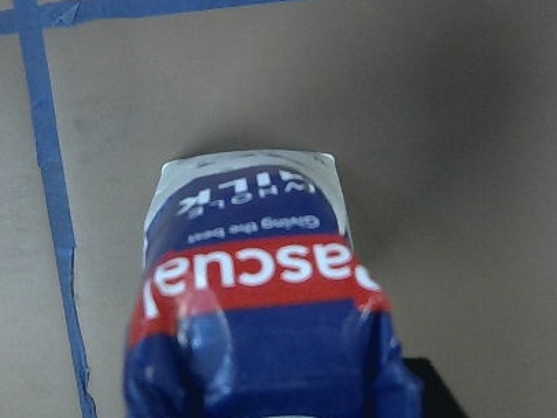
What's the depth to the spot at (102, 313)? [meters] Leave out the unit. 0.296
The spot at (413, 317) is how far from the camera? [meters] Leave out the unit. 0.303
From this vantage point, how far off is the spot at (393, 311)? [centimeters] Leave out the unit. 30.2
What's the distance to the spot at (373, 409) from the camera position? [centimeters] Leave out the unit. 11.0
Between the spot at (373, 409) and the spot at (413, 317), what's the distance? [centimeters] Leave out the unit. 19.9
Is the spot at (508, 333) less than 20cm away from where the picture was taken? No
